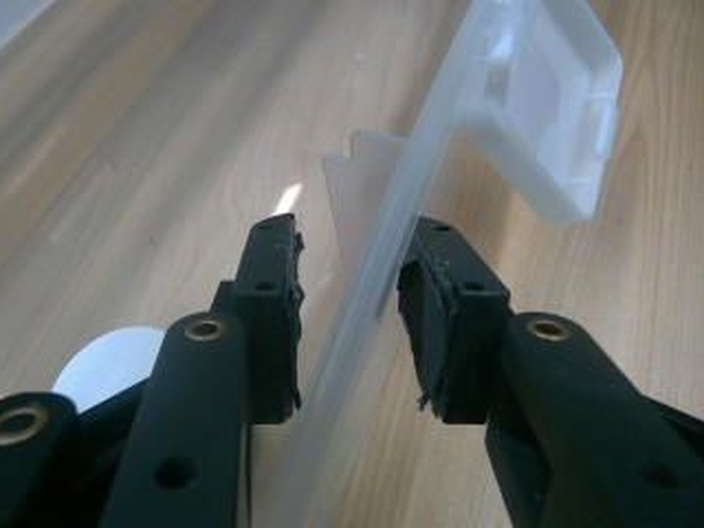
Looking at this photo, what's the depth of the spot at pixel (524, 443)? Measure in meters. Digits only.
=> 0.07
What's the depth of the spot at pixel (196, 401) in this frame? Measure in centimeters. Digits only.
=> 6
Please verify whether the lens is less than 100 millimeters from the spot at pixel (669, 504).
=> yes
